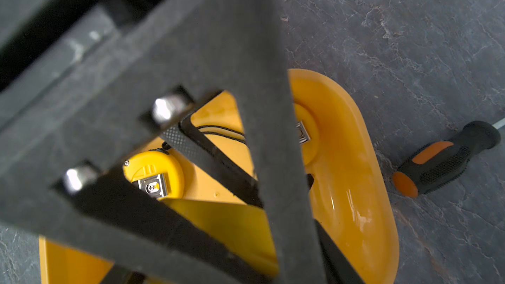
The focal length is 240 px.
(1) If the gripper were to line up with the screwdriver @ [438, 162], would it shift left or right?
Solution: Right, I think.
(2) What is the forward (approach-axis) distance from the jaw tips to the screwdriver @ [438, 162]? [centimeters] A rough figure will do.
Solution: About 10 centimetres, forward only.
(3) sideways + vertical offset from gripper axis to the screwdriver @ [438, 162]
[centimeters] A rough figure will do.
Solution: Move 18 centimetres to the right and 4 centimetres down.
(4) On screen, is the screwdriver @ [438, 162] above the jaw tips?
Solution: Yes.
